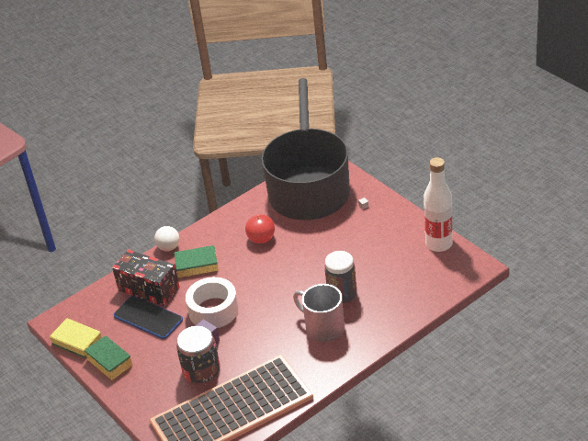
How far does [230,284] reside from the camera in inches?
103.28

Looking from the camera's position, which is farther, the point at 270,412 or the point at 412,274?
the point at 412,274

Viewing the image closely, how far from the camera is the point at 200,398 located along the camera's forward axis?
95.83 inches

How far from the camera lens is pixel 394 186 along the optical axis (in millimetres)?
4237

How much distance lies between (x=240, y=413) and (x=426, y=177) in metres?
2.017

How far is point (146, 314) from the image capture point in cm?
263.6

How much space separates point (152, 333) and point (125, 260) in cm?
18.5

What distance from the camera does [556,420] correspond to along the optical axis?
3424 mm

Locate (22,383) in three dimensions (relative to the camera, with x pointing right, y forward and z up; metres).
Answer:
(-0.826, 3.723, -0.496)

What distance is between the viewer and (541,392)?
350.1 cm

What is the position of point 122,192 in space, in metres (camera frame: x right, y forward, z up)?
(-0.610, 4.359, 0.100)

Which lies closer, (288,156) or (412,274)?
(412,274)

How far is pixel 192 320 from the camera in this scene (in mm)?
2610

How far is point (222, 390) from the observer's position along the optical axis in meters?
2.443

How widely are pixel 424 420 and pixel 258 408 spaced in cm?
117.0

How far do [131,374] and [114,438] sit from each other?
1.069m

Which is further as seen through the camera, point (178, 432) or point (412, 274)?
point (412, 274)
